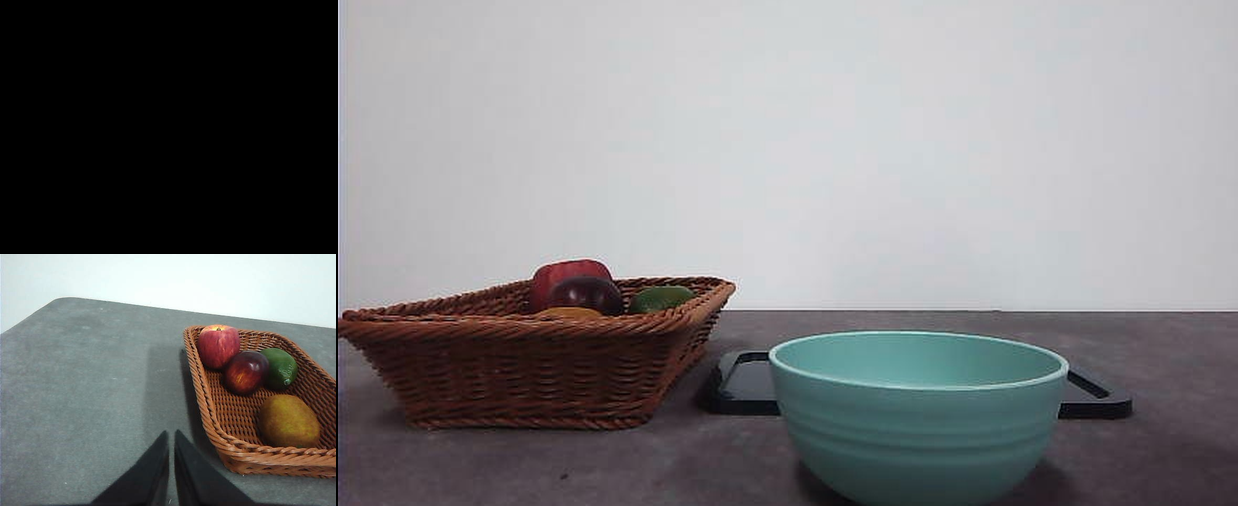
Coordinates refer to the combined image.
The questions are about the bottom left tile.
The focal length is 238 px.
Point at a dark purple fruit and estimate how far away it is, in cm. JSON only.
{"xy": [246, 372], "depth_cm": 32.5}
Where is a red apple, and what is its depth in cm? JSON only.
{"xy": [218, 346], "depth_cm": 36.9}
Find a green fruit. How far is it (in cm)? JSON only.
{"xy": [279, 367], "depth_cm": 35.1}
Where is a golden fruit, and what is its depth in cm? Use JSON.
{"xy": [288, 421], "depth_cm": 26.0}
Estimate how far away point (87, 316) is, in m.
0.574
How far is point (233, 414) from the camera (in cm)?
31.5
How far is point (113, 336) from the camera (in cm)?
49.7
